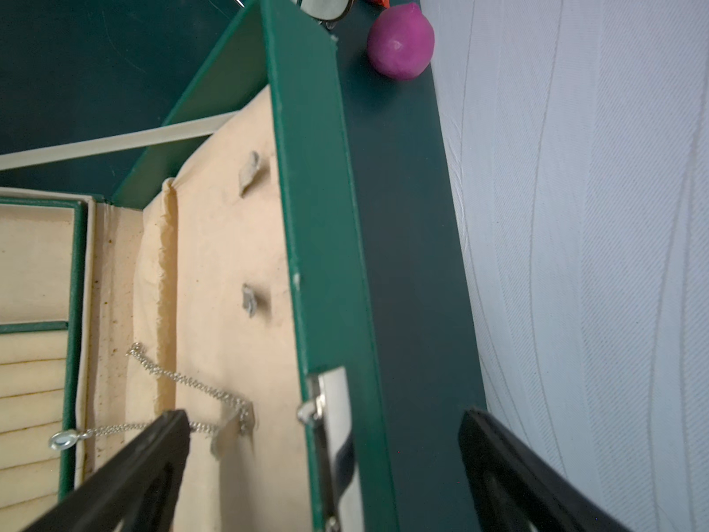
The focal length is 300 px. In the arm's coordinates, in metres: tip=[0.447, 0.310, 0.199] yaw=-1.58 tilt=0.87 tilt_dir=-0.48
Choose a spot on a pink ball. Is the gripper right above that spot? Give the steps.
Pink ball: at (400, 41)
Where the gripper would land: (322, 429)
Gap right in the image ≈ 0.161 m
Gap up in the image ≈ 0.359 m
Image right, in the arm's axes = (cos(yaw), sin(yaw)) = (cos(-1.58), sin(-1.58)) = (-0.009, -1.000)
Image up, in the arm's axes = (-sin(yaw), cos(yaw)) = (1.000, -0.009)
Move = gap right · image right + gap up · image up = 0.161 · (-0.009, -1.000) + 0.359 · (1.000, -0.009) = (0.358, -0.164) m
New position = tip + move = (0.447, 0.310) + (0.358, -0.164) = (0.805, 0.146) m
Distance to move = √(0.358² + (-0.164)²) = 0.394 m
Lined up (within 0.02 m)? 0.394 ≥ 0.02, so no
